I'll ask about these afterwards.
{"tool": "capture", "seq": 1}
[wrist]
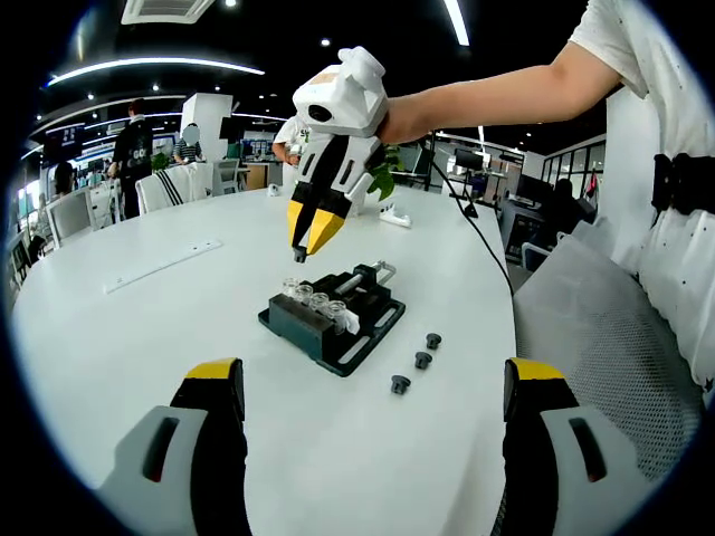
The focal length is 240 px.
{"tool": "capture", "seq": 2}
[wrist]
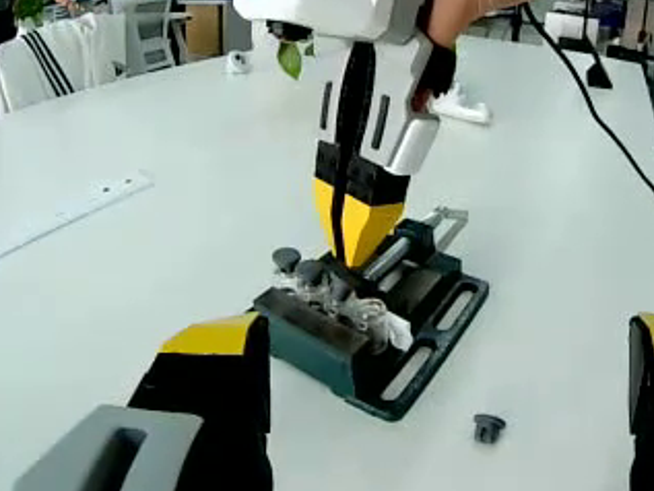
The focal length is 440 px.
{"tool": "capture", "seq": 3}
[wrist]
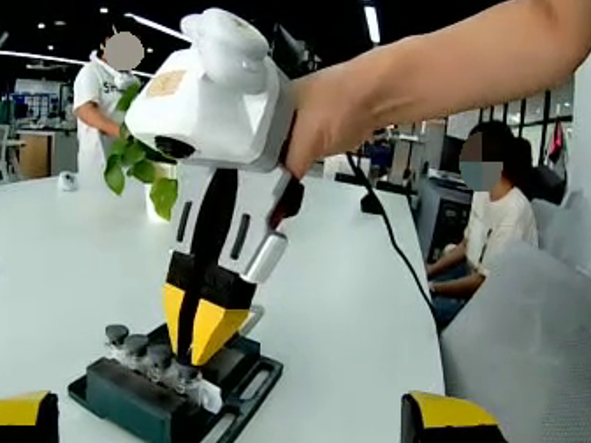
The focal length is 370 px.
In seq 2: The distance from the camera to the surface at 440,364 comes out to 287 millimeters.
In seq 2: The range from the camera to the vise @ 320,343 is 246 millimeters.
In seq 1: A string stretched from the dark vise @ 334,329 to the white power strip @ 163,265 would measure 414 millimeters.
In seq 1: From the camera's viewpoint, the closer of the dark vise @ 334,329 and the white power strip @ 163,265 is the dark vise.
